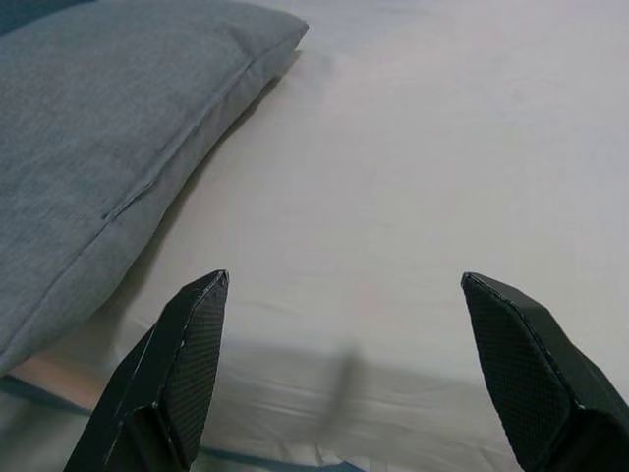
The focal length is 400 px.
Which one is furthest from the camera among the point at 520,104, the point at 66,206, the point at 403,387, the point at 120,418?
the point at 520,104

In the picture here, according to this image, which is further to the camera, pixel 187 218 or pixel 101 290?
pixel 187 218

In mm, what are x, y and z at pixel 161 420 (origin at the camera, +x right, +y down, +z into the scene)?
(-26, 32, 68)

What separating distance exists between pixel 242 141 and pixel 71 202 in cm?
18.6

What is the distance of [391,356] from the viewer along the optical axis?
228mm

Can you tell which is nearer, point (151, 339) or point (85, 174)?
point (151, 339)

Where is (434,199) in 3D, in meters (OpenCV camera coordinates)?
(0.087, -0.024, 0.288)

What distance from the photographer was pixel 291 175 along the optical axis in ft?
1.055

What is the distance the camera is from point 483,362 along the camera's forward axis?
10.0 centimetres

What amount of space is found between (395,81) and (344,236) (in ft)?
0.685

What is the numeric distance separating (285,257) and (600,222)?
0.682 ft

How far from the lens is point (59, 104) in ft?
0.760

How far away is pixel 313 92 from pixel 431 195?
0.180 meters

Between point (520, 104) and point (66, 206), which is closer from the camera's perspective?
point (66, 206)

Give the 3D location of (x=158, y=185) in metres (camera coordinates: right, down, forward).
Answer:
(-0.095, -0.029, 0.243)

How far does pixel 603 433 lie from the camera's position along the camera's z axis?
65 mm

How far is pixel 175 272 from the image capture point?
0.887 ft

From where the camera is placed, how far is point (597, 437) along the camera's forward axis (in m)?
0.065

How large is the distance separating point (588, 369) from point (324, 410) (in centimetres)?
19.8

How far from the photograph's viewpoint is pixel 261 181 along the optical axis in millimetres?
321

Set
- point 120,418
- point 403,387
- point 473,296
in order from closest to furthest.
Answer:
point 120,418, point 473,296, point 403,387

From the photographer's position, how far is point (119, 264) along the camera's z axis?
21.0 cm

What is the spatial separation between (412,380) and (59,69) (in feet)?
0.949
